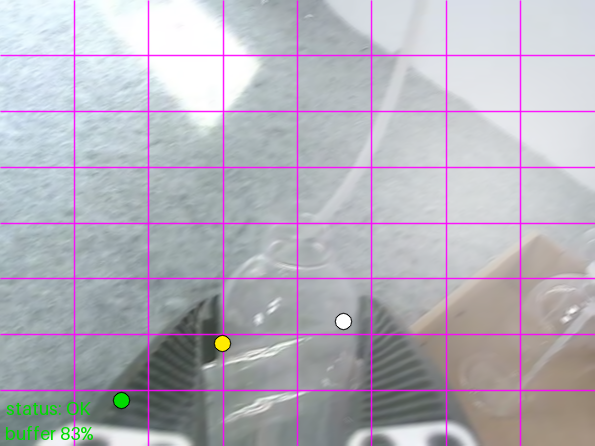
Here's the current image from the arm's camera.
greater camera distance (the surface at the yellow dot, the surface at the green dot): the surface at the yellow dot
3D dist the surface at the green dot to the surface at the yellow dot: 0.043 meters
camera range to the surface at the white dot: 0.129 meters
